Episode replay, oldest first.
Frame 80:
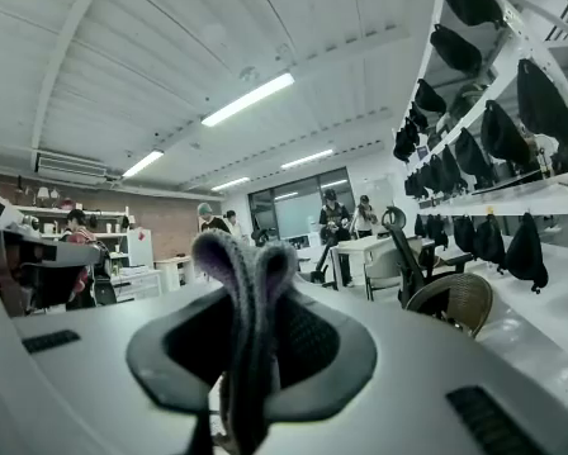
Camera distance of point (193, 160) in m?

3.68m

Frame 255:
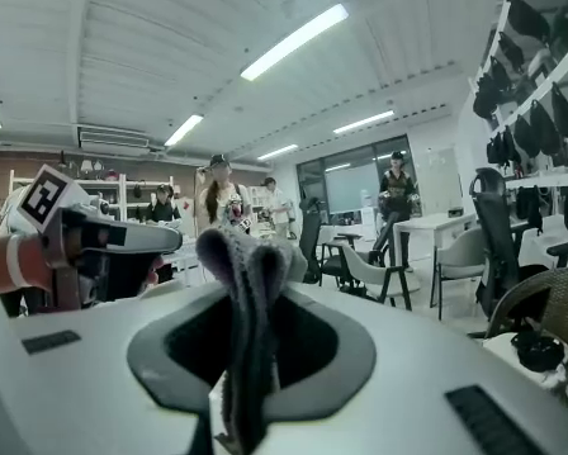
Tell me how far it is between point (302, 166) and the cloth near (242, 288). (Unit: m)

5.68m

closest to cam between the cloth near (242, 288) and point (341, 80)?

The cloth near (242, 288)

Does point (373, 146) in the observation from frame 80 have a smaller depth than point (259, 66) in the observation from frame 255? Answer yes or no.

No

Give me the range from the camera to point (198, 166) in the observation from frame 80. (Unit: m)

4.07m

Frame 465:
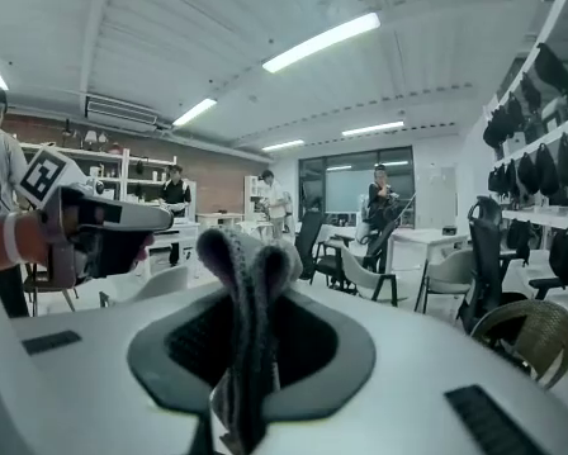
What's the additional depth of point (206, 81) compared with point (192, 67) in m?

0.36m

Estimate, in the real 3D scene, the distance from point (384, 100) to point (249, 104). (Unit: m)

2.50m

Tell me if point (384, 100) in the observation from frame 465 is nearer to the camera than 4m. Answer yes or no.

Yes

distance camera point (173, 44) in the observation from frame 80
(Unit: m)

1.05m

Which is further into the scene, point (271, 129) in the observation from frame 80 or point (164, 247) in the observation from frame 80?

Point (164, 247) in the observation from frame 80

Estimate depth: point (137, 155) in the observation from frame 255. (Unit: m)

3.22m

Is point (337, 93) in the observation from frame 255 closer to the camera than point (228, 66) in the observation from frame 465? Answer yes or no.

No

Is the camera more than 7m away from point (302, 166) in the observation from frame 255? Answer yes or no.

No

